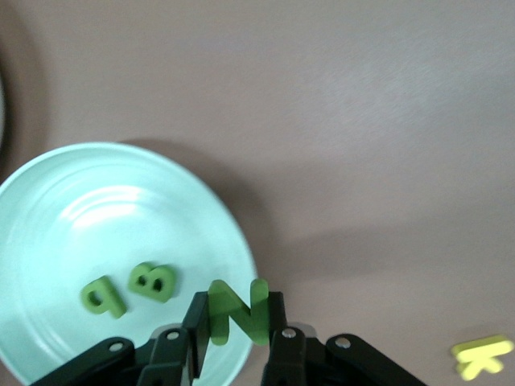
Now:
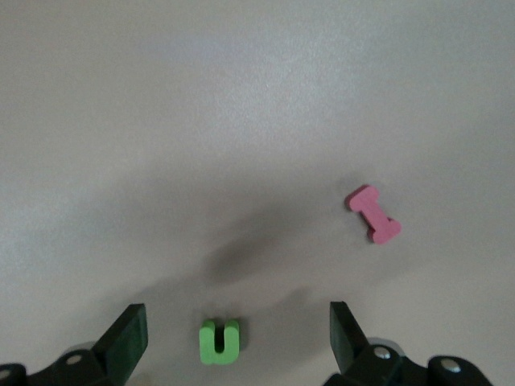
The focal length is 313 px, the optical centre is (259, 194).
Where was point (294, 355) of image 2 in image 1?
out of view
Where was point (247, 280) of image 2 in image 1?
out of view
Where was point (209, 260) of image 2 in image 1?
out of view
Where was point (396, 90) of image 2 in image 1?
out of view
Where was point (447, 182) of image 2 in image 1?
out of view
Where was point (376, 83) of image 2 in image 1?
out of view
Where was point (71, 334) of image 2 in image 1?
[457, 266]
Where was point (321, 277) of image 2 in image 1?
out of view
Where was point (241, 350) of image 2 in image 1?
out of view
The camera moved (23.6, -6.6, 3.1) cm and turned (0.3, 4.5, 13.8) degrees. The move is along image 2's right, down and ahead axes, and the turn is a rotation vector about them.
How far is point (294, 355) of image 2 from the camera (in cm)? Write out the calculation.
Match in image 1: out of view, so can't triangulate
Depth by eye ≈ 19.0 cm
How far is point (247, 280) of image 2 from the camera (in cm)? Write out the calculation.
Match in image 1: out of view, so can't triangulate
Depth by eye ≈ 18.1 cm
